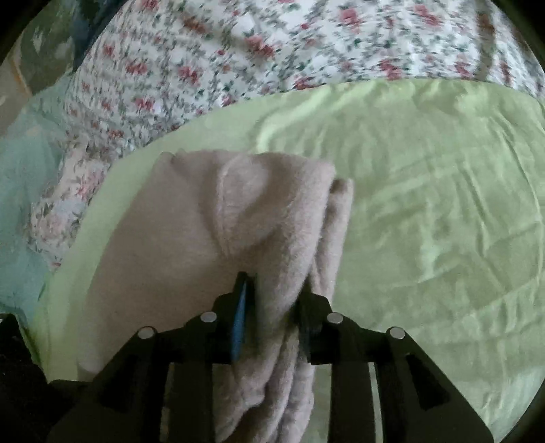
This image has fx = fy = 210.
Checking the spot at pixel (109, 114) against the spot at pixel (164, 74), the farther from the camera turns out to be the spot at pixel (109, 114).
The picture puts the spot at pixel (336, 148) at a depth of 19.3 cm.
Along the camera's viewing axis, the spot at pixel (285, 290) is 10.3 cm out.
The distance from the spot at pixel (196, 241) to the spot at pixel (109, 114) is 47.2 cm.
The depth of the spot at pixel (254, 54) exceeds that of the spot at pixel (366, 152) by 6.6 cm.
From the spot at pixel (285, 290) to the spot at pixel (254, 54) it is 32.5 cm.
